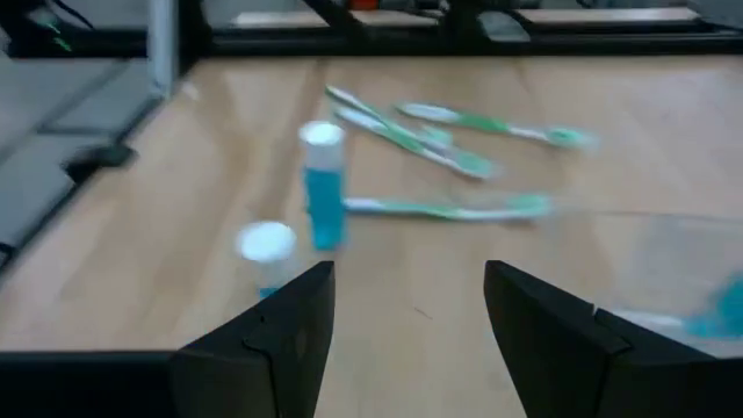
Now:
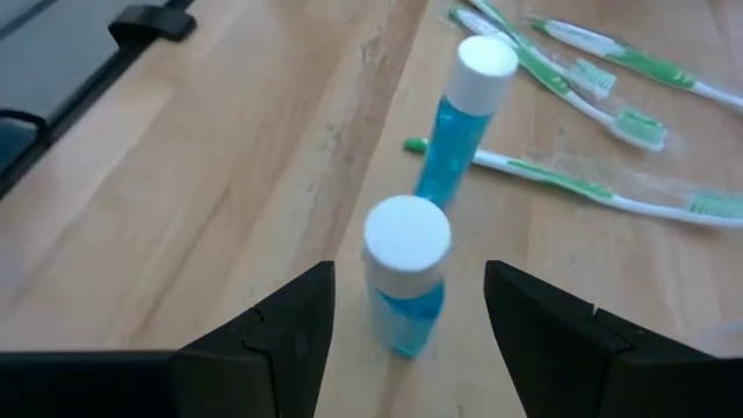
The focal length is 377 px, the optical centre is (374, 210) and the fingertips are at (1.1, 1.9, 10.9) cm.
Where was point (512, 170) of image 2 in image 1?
[385, 209]
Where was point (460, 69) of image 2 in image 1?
[307, 146]
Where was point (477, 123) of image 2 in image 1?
[330, 177]
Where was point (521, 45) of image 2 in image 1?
[388, 125]
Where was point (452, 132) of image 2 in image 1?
[318, 188]
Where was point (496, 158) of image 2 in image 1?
[371, 203]
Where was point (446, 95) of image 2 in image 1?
[306, 164]
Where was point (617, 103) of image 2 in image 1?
[456, 151]
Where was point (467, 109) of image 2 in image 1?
[318, 169]
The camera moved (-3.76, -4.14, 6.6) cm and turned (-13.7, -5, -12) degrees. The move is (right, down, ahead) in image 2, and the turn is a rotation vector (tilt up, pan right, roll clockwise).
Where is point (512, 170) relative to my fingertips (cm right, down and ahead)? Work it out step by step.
In image 1: (385, 209)
Lens distortion: small
With the camera's turn undone = (385, 209) rotated by (13.7, 5, 12) degrees = (428, 123)
Disparity in x = 428 − 512 = -84 px
Pixels from centre = 428 − 374 = 54 px
Depth = (focal length × move right − pixels from centre × move ahead) ÷ disparity = (377 × (-3.76) − 54 × 6.6) ÷ (-84) = (-1417.52 − 356.4) ÷ (-84) = -1773.92 ÷ (-84) = 21.1 cm
Right of the camera = (x − centre x) × depth ÷ focal length = (512 − 374) × 21.1 ÷ 377 = 7.7 cm
Down from the camera = (y − centre y) × depth ÷ focal length = (170 − 210) × 21.1 ÷ 377 = -2.2 cm
From the fingertips = (right, down, depth) − fingertips = (7.7, -2.2, 21.1) − (1.1, 1.9, 10.9) = (6.6, -4.1, 10.2) cm
Is that point where the fingertips would close? no
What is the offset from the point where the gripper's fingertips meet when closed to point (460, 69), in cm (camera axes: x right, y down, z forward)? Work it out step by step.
In image 1: (307, 146)
Lens distortion: small
With the camera's turn undone = (307, 146) rotated by (13.7, 5, 12) degrees = (362, 39)
Disparity in x = 362 − 460 = -98 px
Pixels from centre = 362 − 374 = -12 px
Depth = (focal length × move right − pixels from centre × move ahead) ÷ disparity = (377 × (-3.76) − (-12) × 6.6) ÷ (-98) = (-1417.52 − (-79.2)) ÷ (-98) = -1338.32 ÷ (-98) = 13.7 cm
Right of the camera = (x − centre x) × depth ÷ focal length = (460 − 374) × 13.7 ÷ 377 = 3.1 cm
Down from the camera = (y − centre y) × depth ÷ focal length = (69 − 210) × 13.7 ÷ 377 = -5.1 cm
From the fingertips = (right, down, depth) − fingertips = (3.1, -5.1, 13.7) − (1.1, 1.9, 10.9) = (2.0, -7.0, 2.8) cm
Is that point where the fingertips would close? no
